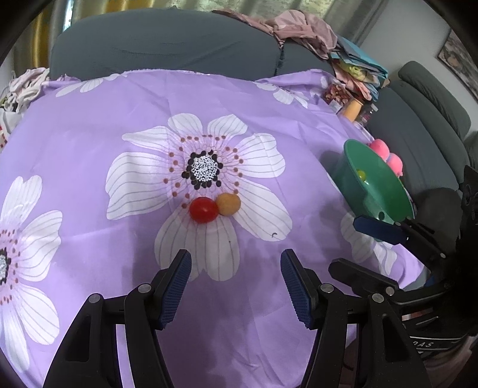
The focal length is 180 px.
### Getting the pink toy to the yellow-orange fruit at (228,203) means moving it which way on screen, right or left?
Options: right | left
left

### Check this for me: is the yellow-orange fruit at (228,203) narrower than 1 cm?
Options: No | Yes
No

### In the picture, is the red tomato at (203,209) further left or further right than the pink toy?
Options: right | left
left

### quick depth q: does the pink toy need to go farther from the cam or closer to the cam to get to the red tomato at (203,209)?
Options: farther | closer
closer

